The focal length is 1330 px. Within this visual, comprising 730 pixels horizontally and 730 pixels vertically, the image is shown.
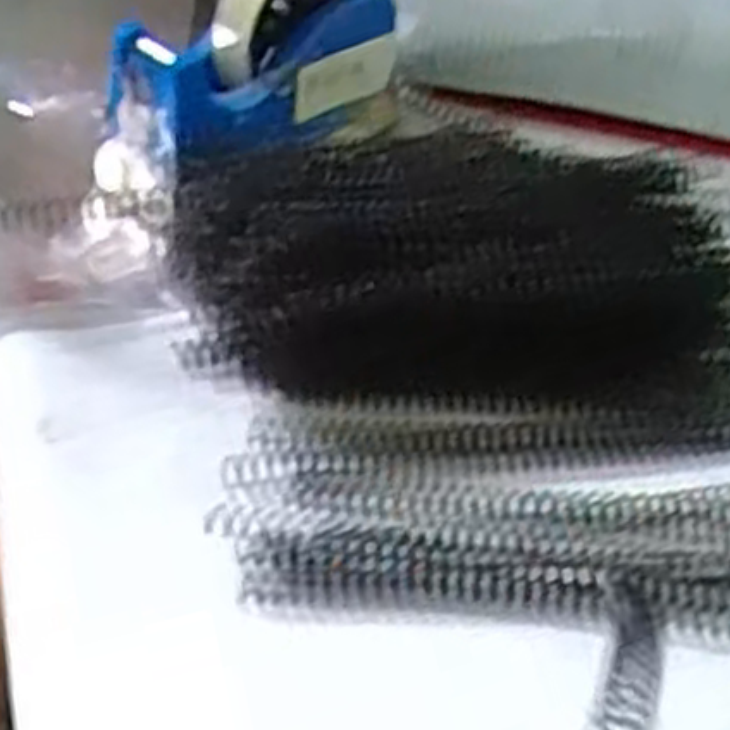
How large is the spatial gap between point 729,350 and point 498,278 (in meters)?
0.121

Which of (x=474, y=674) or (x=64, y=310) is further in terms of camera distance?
(x=64, y=310)

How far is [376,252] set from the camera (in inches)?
20.34

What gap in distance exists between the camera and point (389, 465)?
1.740 feet

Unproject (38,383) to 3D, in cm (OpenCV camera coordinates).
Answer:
(-13.4, 0.7, 54.8)

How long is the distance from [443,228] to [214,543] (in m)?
0.156

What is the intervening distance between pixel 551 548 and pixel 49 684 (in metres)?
0.189

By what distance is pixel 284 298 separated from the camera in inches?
19.74

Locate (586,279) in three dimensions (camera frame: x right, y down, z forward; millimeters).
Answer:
(90, -35, 542)

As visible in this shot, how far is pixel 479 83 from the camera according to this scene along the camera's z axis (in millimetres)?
720

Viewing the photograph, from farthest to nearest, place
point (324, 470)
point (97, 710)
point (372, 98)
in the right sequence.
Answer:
point (372, 98), point (324, 470), point (97, 710)

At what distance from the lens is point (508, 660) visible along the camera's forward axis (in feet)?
1.574

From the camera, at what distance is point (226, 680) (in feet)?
1.573

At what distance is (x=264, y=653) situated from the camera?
1.577 ft

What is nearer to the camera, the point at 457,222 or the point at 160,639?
the point at 160,639

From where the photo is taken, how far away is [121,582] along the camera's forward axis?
486 mm

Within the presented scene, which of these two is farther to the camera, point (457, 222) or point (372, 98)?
point (372, 98)

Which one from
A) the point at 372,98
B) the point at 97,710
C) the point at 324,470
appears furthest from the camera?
the point at 372,98

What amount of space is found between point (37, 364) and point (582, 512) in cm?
23.1

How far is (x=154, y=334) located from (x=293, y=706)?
0.177 m

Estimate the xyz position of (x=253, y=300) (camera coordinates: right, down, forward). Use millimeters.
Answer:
(-43, -25, 509)

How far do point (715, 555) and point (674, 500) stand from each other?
28 mm

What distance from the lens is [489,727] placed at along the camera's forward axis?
0.478m
